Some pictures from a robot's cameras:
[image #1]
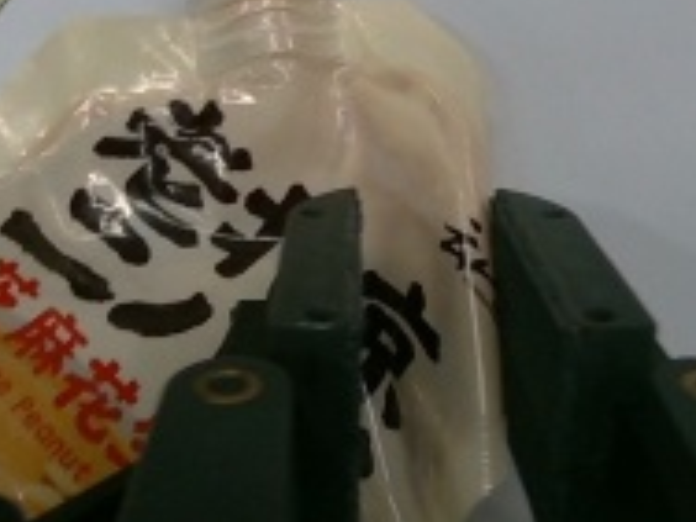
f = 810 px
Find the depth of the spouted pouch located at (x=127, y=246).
8.9 cm
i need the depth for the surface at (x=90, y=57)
10.2 cm
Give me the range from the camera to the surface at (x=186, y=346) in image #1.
8.6 cm
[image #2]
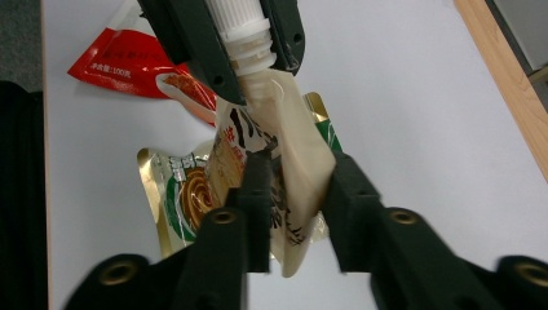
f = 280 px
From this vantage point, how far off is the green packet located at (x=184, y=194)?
23.0 cm
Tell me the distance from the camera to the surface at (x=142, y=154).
24.5 cm
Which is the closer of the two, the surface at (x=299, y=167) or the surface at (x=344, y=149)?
the surface at (x=299, y=167)
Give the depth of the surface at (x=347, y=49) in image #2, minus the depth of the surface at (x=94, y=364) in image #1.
24.7 cm
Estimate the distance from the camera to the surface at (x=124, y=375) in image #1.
8.4 cm
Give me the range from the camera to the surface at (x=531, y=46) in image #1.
12.7 cm
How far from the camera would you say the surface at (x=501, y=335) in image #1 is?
8.7 cm
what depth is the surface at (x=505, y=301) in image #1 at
8.6 cm
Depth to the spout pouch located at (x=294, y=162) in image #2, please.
7.7 cm
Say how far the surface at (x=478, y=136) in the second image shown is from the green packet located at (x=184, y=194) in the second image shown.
32.8 cm
